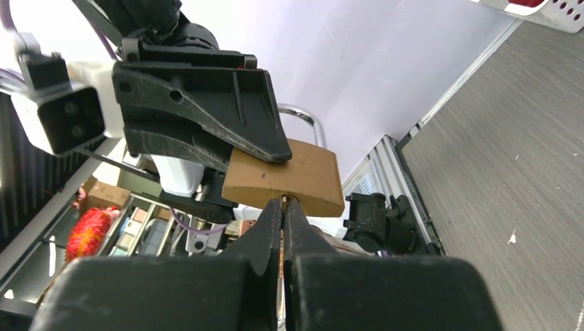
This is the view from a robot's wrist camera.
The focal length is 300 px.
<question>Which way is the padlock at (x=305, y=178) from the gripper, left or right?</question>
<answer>right</answer>
